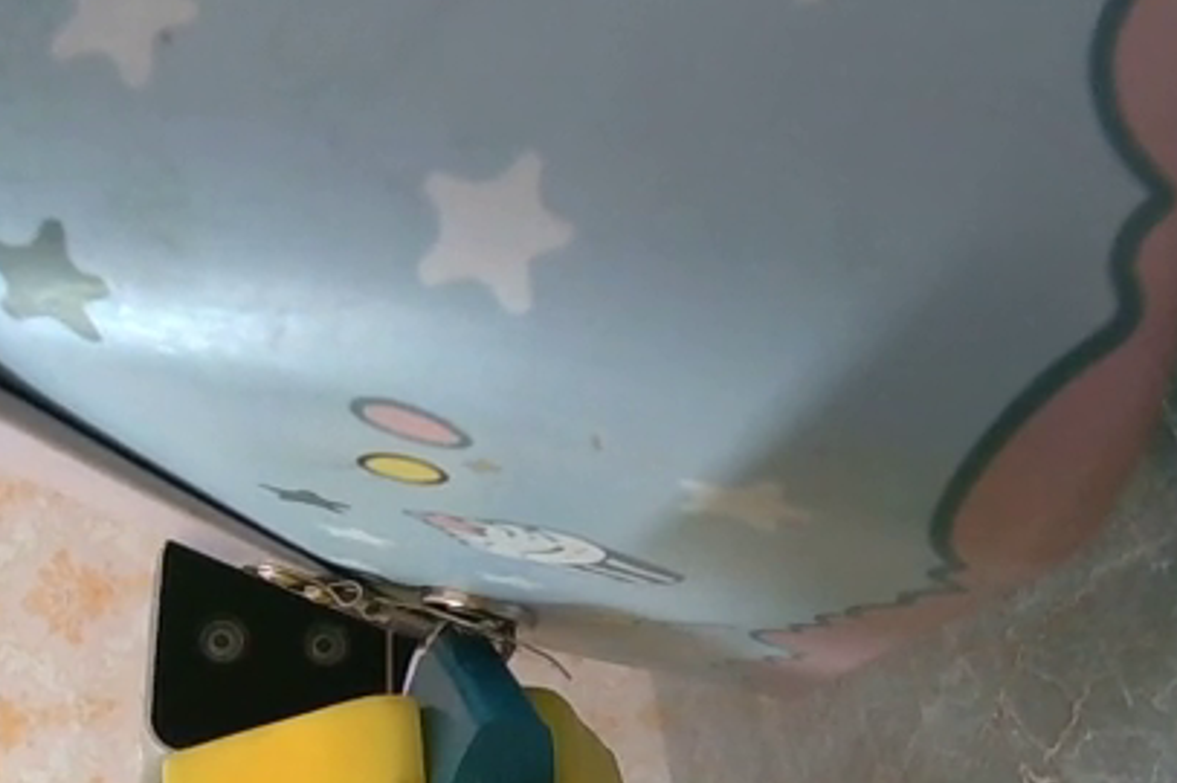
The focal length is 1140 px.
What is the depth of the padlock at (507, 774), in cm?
11.0
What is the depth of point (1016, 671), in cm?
22.2
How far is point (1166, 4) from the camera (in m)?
0.075
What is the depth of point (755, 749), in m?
0.442
